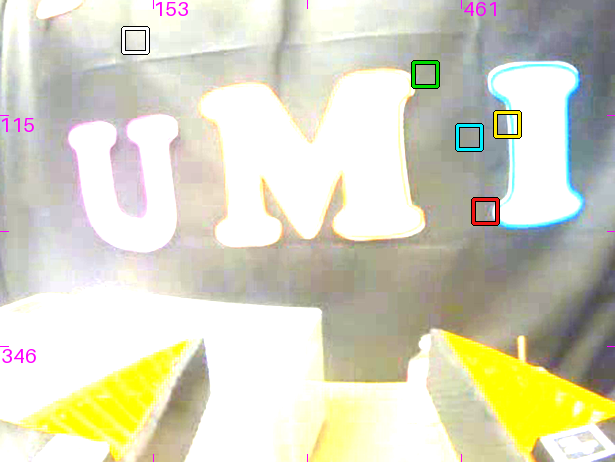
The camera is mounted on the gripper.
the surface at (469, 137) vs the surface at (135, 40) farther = The surface at (135, 40).
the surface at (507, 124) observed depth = 615 mm.
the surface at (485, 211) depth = 657 mm.
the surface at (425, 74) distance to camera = 627 mm.
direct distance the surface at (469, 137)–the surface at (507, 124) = 69 mm.
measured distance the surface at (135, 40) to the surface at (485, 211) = 760 mm.
